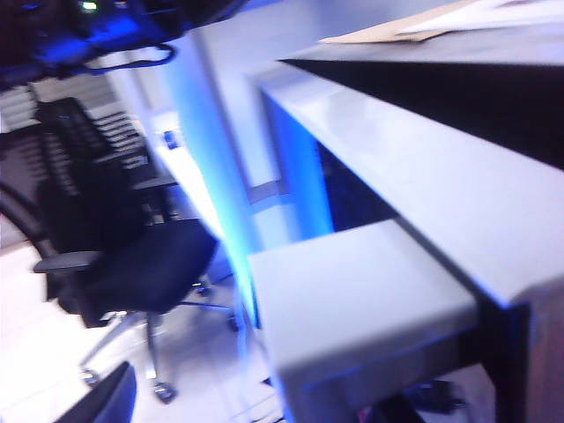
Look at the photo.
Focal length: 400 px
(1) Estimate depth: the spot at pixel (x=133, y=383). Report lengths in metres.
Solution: 0.098
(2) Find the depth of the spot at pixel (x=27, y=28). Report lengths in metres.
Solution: 0.275
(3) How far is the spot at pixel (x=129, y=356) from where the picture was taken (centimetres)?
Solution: 148.9
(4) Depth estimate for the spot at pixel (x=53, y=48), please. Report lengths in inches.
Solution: 10.9
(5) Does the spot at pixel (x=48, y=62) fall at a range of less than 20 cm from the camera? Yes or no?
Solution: no
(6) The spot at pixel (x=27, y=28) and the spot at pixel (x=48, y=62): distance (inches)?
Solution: 1.0
